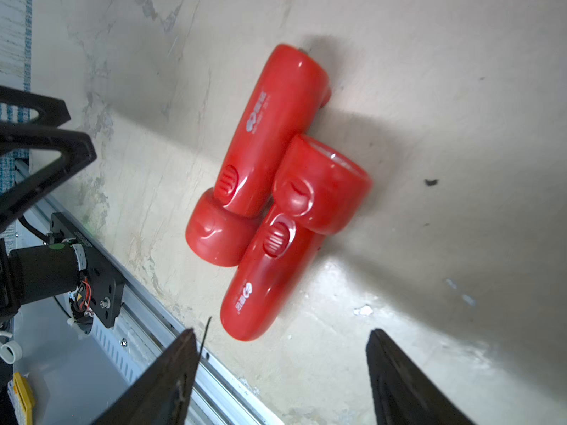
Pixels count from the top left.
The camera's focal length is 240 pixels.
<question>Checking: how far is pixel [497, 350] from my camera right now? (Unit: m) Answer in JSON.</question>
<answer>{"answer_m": 0.114}</answer>
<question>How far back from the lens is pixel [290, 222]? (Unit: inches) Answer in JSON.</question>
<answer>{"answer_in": 4.9}</answer>
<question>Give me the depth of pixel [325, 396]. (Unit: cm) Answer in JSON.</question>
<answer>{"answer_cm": 16.3}</answer>
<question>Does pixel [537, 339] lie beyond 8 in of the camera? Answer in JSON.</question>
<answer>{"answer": false}</answer>
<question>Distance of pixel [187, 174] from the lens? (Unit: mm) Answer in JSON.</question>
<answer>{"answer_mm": 215}</answer>
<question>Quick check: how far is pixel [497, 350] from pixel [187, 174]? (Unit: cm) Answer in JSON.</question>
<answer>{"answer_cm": 23.2}</answer>
